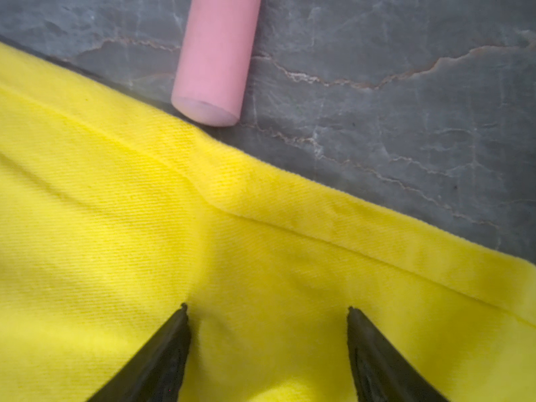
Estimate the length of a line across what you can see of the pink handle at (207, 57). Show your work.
True span ≈ 2.6 cm
Edges: (180, 53), (249, 65)
Span in the image = √((249 − 180)² + (65 − 53)²) = 70 px
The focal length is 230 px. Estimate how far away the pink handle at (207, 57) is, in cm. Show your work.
Depth = focal length × true span / span in the image = 230 × 2.6 / 70 = 8.5 cm
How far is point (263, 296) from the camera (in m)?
0.095
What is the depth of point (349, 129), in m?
0.102
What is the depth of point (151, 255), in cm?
9.4
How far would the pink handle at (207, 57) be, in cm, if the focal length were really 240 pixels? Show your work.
Depth = focal length × true span / span in the image = 240 × 2.6 / 70 = 8.9 cm
